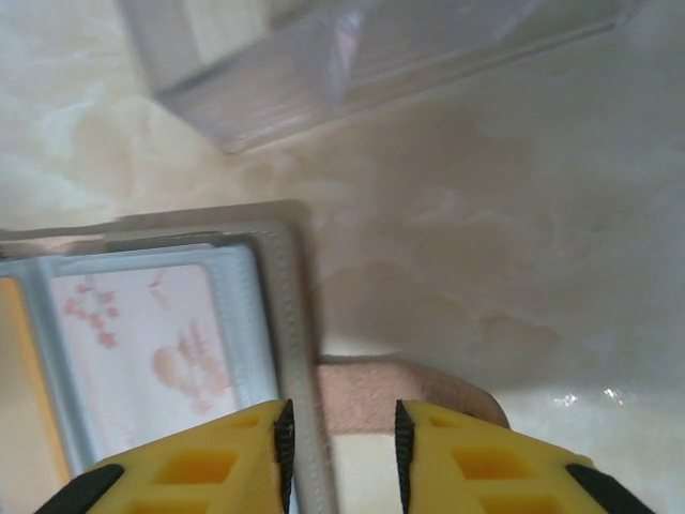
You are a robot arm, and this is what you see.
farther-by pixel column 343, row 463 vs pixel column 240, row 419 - 4.2 centimetres.
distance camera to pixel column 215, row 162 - 11.1 centimetres.
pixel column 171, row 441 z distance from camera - 7.1 centimetres.
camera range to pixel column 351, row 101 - 9.8 centimetres.
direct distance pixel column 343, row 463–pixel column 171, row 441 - 6.5 centimetres.
